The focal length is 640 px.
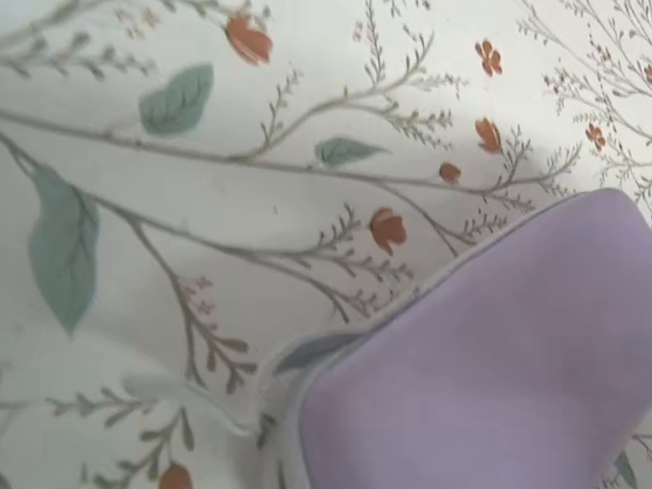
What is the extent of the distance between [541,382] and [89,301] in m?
0.12

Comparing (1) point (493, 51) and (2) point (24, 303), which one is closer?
(2) point (24, 303)

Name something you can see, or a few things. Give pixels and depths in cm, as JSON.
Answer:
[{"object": "lilac sleeve", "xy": [486, 428], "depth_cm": 15.6}]

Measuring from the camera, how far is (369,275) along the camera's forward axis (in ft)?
0.68

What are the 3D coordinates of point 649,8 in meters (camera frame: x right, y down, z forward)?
(0.193, -0.134, 0.353)

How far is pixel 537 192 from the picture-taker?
25.4cm

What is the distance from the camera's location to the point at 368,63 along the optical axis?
0.23m

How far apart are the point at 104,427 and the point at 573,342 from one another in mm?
125

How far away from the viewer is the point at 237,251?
18.8 centimetres

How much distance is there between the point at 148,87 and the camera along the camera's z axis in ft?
0.63

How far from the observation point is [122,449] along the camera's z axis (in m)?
0.16

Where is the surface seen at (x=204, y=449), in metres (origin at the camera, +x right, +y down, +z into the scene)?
(-0.027, 0.047, 0.168)

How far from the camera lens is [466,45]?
0.26 metres

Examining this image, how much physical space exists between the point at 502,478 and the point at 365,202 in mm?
95

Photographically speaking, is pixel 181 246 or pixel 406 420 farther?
pixel 181 246

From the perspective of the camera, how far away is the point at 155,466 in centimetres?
16.3

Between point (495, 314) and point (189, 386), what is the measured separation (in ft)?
0.26

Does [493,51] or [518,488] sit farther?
[493,51]
